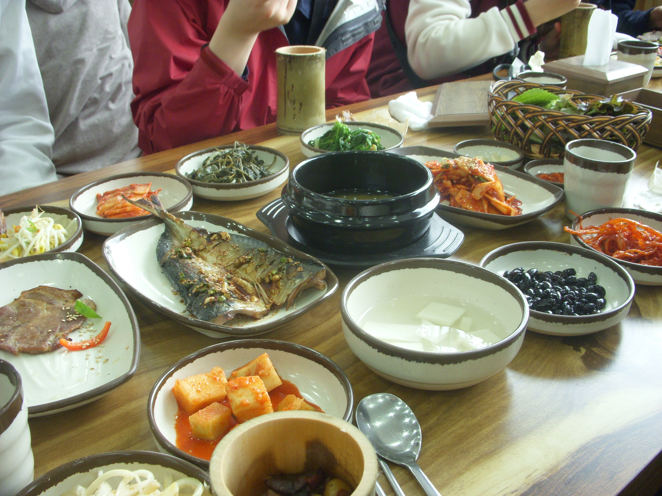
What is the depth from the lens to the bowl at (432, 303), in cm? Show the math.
Edge pixels: (341, 322), (527, 322)
Actual size parallel to the image plane ≈ 15.4 cm
Size in the image = 527 − 341 = 186 px
Focal length ≈ 730 px
Distance from the camera = focal length × actual size ÷ size in the image = 730 × 15.4 ÷ 186 = 60.4 cm
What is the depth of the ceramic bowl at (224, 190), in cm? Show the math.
Edge pixels: (176, 173), (288, 173)
Actual size parallel to the image plane ≈ 14.4 cm
Size in the image = 288 − 176 = 112 px
Distance from the camera = focal length × actual size ÷ size in the image = 730 × 14.4 ÷ 112 = 93.9 cm
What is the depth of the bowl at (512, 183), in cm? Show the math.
Edge pixels: (390, 150), (563, 197)
Actual size parallel to the image plane ≈ 21.9 cm
Size in the image = √((563 − 390)² + (197 − 150)²) = 179 px
Distance from the camera = focal length × actual size ÷ size in the image = 730 × 21.9 ÷ 179 = 89.3 cm
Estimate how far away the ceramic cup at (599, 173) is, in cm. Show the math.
Edge pixels: (572, 140), (572, 219)
Actual size parallel to the image plane ≈ 9.0 cm
Size in the image = 219 − 140 = 79 px
Distance from the camera = focal length × actual size ÷ size in the image = 730 × 9.0 ÷ 79 = 83.2 cm
